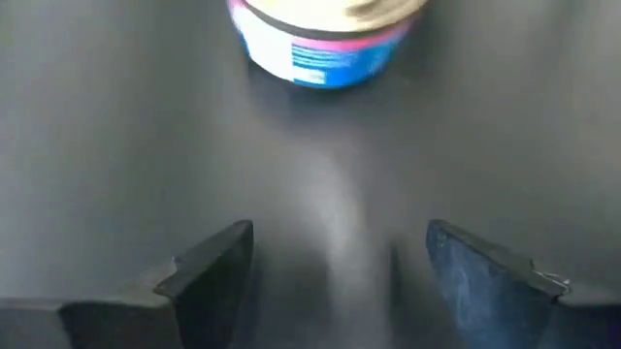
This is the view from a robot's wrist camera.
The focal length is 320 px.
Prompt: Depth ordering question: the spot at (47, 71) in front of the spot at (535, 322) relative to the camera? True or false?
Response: false

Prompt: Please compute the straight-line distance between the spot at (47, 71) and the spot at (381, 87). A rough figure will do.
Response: Somewhere around 15 centimetres.

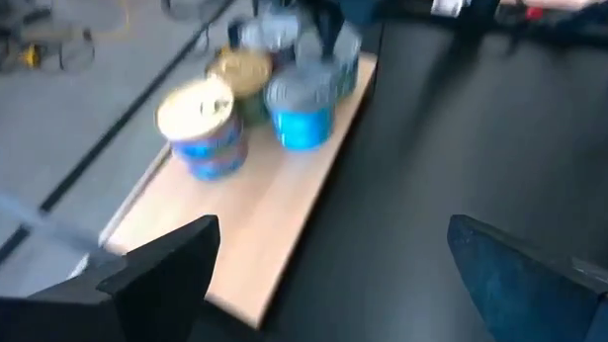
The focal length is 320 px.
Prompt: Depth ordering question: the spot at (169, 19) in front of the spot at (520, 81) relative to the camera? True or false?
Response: false

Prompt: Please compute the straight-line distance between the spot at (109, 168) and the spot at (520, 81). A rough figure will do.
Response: Somewhere around 160 centimetres.

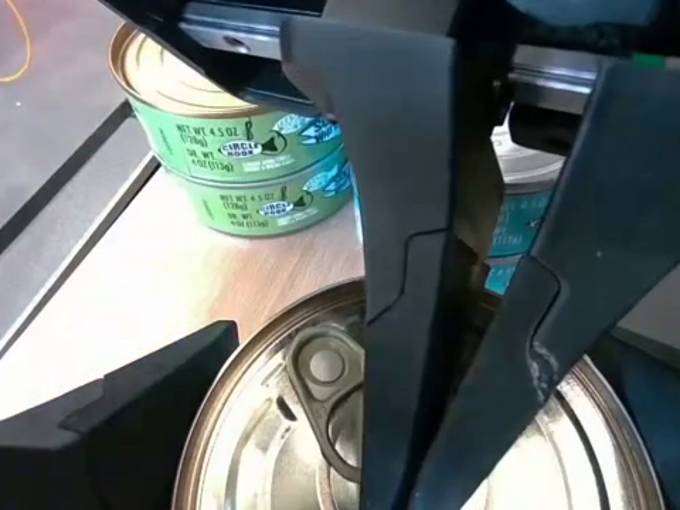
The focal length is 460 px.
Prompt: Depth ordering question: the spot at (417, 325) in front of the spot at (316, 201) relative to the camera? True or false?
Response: true

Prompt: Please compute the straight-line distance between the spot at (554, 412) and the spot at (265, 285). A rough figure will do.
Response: Somewhere around 11 centimetres.

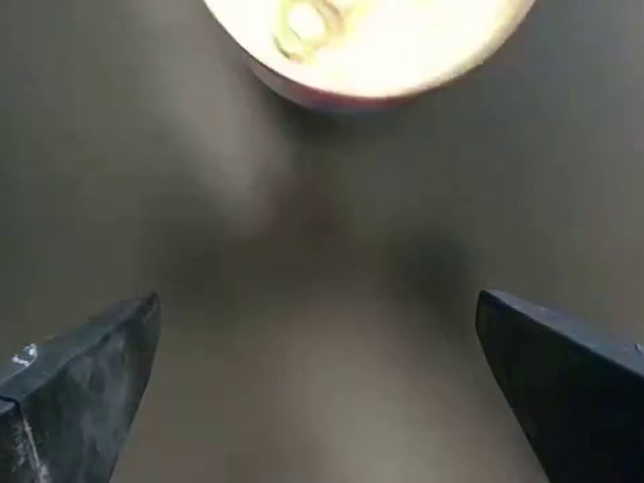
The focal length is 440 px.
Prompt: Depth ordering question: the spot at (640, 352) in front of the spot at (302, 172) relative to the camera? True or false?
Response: true

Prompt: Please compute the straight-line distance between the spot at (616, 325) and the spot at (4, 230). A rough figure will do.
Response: Somewhere around 22 centimetres.

